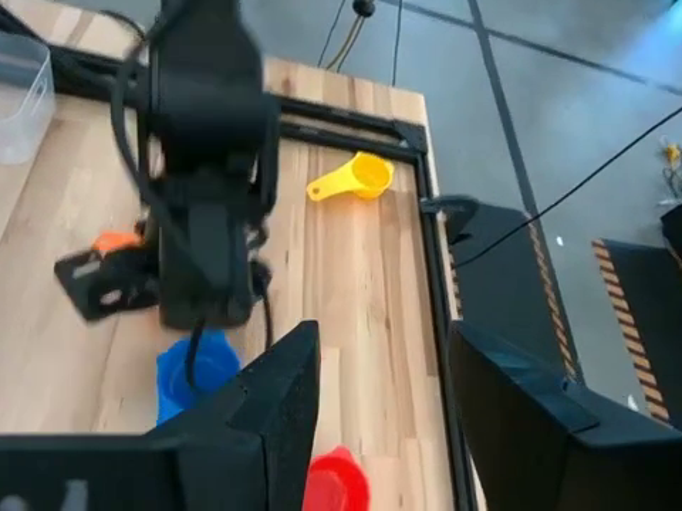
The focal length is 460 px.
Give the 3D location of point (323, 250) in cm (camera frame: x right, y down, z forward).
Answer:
(-2.4, -0.7, 63.8)

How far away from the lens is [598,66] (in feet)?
10.77

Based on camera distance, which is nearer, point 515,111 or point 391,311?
point 391,311

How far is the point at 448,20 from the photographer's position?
116.15 inches

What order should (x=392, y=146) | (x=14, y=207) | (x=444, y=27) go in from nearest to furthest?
1. (x=14, y=207)
2. (x=392, y=146)
3. (x=444, y=27)

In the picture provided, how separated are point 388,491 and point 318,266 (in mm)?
286

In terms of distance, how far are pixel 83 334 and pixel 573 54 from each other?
12.111 feet

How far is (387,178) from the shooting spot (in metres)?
0.70

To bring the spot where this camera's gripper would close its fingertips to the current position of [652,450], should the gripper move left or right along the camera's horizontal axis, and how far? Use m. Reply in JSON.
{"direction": "right", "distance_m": 0.020}

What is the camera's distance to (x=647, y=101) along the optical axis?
10.584ft

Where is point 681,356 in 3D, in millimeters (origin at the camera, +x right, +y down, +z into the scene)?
(1520, 454, 2013)

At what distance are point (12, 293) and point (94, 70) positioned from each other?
34.3 centimetres

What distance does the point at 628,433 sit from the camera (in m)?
0.06

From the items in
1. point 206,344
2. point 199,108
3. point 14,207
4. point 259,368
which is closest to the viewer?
point 259,368

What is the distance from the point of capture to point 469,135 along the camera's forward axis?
2.41m

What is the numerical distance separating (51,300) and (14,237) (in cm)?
9.0

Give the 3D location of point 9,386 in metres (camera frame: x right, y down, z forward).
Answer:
(-0.323, 0.128, 0.446)

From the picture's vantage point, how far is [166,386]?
1.485 feet

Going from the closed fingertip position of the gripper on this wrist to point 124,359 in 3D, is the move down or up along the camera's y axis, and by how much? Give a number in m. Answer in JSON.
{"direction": "down", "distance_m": 0.092}

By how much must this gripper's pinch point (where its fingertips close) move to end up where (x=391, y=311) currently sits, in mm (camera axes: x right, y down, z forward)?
(57, 57, 514)

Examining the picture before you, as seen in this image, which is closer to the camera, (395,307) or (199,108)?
(199,108)

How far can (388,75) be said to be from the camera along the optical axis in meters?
2.47

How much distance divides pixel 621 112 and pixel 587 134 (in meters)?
0.50

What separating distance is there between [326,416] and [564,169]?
2.44 metres

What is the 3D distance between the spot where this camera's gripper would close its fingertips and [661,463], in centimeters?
6.8

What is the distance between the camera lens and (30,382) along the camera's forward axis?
1.484 feet
